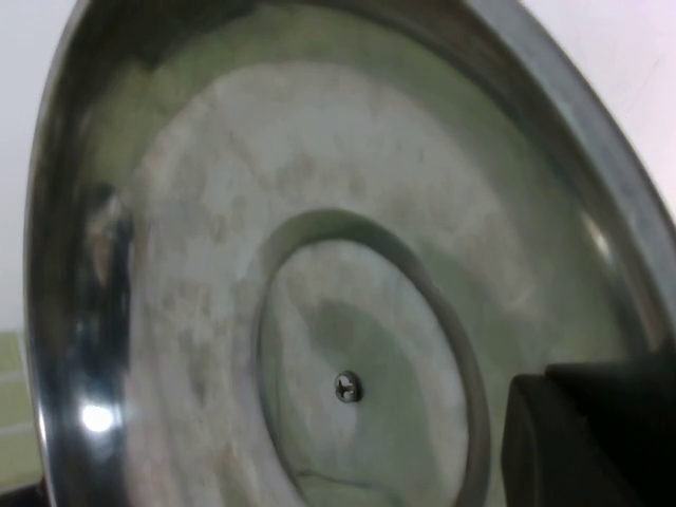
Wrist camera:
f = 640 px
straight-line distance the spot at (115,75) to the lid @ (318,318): 9.2 centimeters
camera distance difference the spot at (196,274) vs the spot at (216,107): 2.9 centimeters
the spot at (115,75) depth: 18.5 centimeters
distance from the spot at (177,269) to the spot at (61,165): 4.9 centimeters
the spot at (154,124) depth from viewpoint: 19.9 centimeters
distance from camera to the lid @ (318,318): 19.4 centimeters
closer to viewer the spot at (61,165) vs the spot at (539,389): the spot at (539,389)
